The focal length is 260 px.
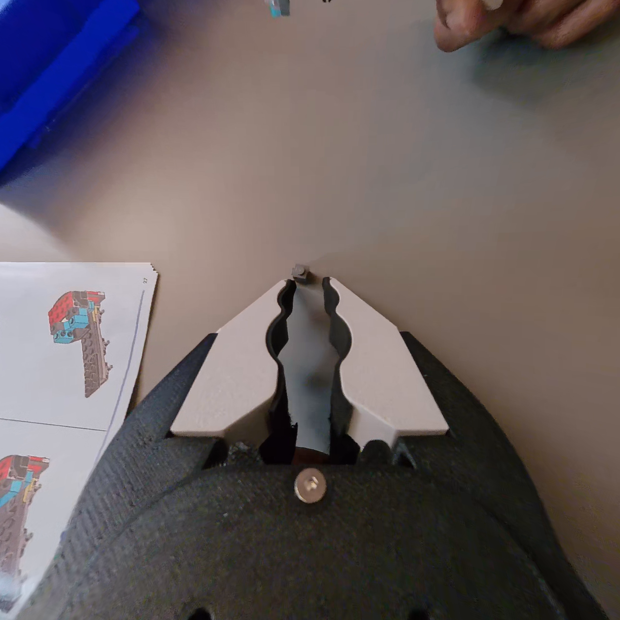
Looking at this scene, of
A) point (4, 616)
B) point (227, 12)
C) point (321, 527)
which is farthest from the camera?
point (227, 12)

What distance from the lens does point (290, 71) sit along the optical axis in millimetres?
186

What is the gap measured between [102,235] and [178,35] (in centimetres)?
17.0

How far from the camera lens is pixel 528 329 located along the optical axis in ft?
0.459

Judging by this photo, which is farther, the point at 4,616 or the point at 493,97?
the point at 493,97

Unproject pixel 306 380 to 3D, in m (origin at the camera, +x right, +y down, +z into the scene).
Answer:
(-0.002, 0.040, 0.145)

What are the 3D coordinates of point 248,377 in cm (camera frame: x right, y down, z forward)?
(-1.8, 2.0, 7.8)

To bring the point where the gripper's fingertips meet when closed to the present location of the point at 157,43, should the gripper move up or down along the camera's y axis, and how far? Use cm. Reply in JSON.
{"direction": "up", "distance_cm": 19.1}

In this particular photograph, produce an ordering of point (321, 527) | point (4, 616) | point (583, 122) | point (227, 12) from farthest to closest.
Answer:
point (227, 12) > point (583, 122) > point (4, 616) > point (321, 527)

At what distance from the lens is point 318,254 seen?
159 mm

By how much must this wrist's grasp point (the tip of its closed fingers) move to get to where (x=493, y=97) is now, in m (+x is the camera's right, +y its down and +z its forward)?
(0.118, -0.121, 0.015)

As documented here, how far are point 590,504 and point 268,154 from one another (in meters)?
0.259

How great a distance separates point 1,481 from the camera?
0.444 feet

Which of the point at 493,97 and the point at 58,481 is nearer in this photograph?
the point at 58,481

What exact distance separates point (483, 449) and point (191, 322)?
150mm

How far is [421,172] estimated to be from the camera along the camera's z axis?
0.533 ft

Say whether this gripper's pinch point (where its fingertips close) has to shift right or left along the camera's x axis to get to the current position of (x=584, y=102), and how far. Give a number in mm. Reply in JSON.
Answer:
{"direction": "right", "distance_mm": 170}

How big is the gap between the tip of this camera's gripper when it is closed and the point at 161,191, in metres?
0.123

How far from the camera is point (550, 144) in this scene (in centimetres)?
15.8

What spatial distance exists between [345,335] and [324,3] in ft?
0.845

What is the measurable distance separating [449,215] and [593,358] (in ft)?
0.345

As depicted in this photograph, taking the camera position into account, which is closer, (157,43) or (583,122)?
(583,122)

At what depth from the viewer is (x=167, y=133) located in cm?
18.6

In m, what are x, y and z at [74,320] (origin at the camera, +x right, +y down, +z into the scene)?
(-0.148, 0.007, 0.164)

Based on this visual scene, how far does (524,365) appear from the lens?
0.448ft

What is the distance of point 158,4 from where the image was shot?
0.688 feet

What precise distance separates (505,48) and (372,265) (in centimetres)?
17.6
